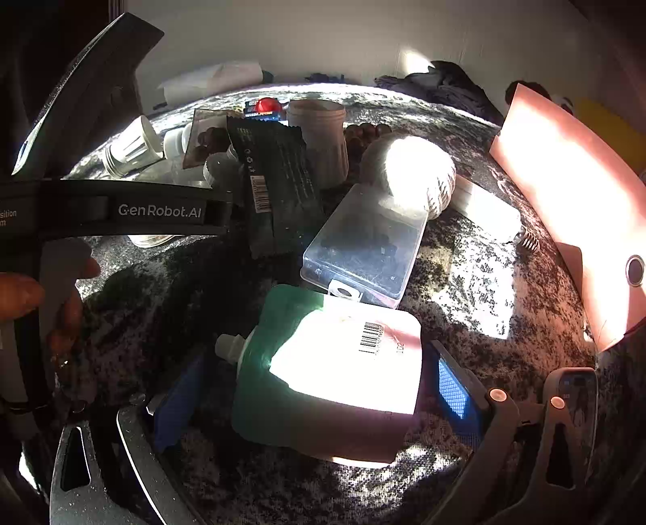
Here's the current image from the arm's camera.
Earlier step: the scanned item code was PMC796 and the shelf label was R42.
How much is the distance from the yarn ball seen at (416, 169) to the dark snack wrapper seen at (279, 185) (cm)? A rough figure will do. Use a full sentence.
The yarn ball seen at (416, 169) and the dark snack wrapper seen at (279, 185) sit about 8 cm from each other.
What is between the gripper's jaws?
A green and white pouch with a small spout is between the jaws.
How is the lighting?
Harsh, with bright glare and deep shadows.
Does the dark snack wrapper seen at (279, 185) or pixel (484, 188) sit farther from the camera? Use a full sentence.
Of the dark snack wrapper seen at (279, 185) and pixel (484, 188), the one with the larger depth is pixel (484, 188).
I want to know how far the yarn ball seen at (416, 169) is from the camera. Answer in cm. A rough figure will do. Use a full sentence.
The yarn ball seen at (416, 169) sits 13 cm from the camera.
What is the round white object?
It looks like a ball of white yarn.
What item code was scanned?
The scanned item code was PMC796.
